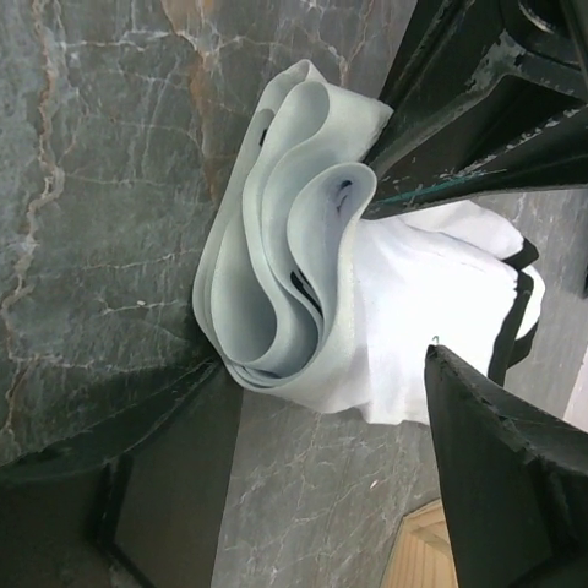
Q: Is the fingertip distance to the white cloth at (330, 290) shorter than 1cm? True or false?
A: false
